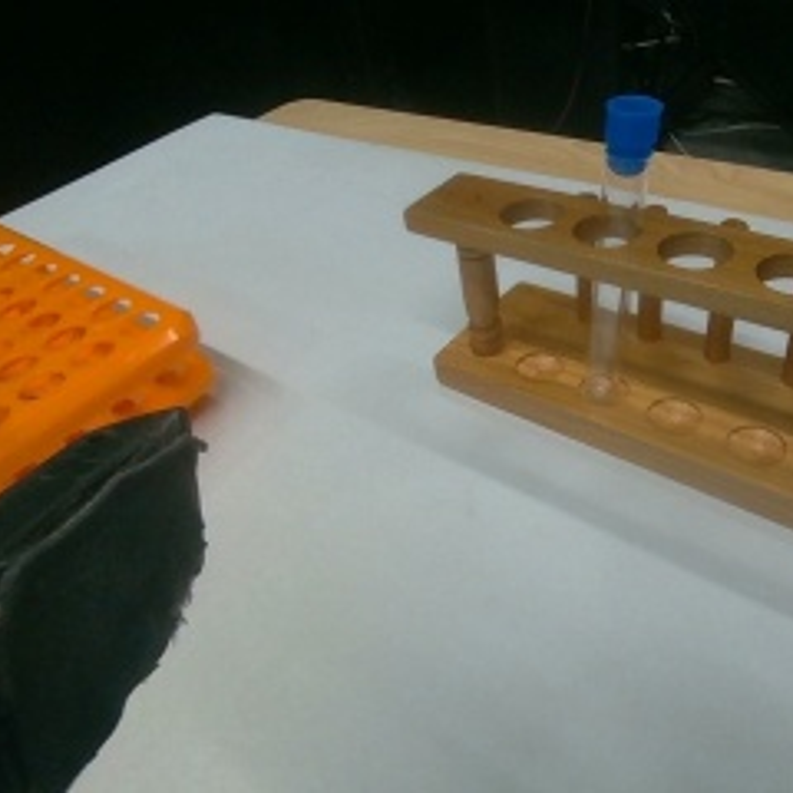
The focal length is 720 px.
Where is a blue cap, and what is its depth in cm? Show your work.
Position in the image: (632, 107)
Endpoints: (634, 97), (634, 173)
Span in the image = 173 − 97 = 76 px
Actual span ≈ 2.2 cm
Distance = focal length × actual span / span in the image = 720 × 2.2 / 76 = 20.8 cm
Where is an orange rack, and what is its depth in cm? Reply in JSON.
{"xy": [14, 348], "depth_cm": 29.8}
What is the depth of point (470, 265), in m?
0.275
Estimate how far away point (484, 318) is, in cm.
29.3
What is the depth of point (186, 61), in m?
1.274
